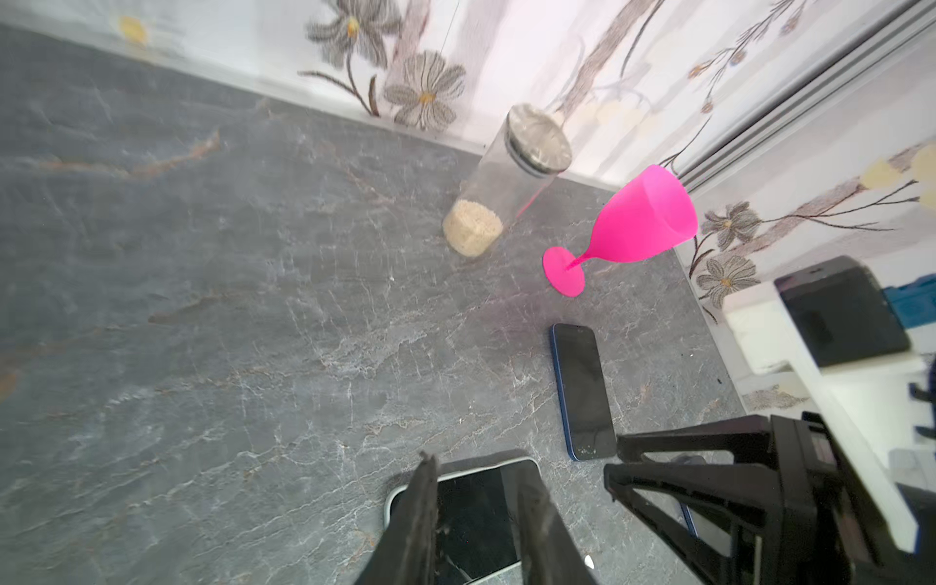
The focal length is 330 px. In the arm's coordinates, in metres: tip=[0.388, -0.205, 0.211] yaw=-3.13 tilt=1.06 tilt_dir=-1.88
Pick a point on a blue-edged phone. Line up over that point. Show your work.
Blue-edged phone: pixel (590, 437)
Spot straight below the gripper: (345, 482)
Error right in the picture ≈ 0.253 m
Error up in the picture ≈ 0.041 m
Picture right, in the arm's axes = (cos(yaw), sin(yaw)) = (cos(-3.13), sin(-3.13)) = (-1.000, -0.012)
Picture up, in the arm's axes = (-sin(yaw), cos(yaw)) = (0.012, -1.000)
Move = error right × picture right + error up × picture up = 0.253 × (-1.000, -0.012) + 0.041 × (0.012, -1.000) = (-0.253, -0.044) m
Target = tip + move = (0.388, -0.205) + (-0.253, -0.044) = (0.135, -0.249) m
Distance to move = √((-0.253)² + (-0.044)²) = 0.257 m
Lined up to begin with (within 0.02 m)? 0.257 ≥ 0.02, so no
